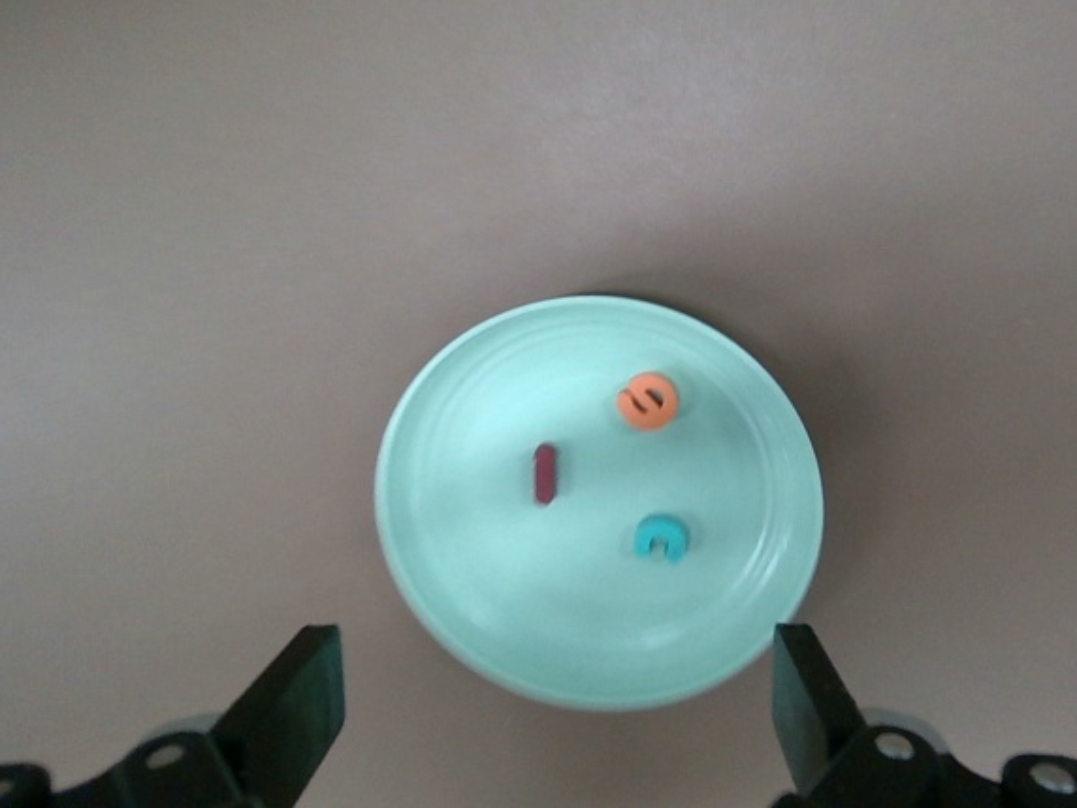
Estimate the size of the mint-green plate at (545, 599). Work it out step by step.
Physical span ≈ 19.3 cm
Edge pixels: (377, 502), (819, 502)
Span in the image = 819 - 377 = 442 px
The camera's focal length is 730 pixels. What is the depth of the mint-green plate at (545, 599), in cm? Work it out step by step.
Depth = focal length * physical span / span in the image = 730 * 19.3 / 442 = 31.9 cm
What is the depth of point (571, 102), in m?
0.300
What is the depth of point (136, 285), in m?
0.333
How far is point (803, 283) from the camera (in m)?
0.311
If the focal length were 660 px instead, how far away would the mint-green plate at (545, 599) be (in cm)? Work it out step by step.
Depth = focal length * physical span / span in the image = 660 * 19.3 / 442 = 28.8 cm
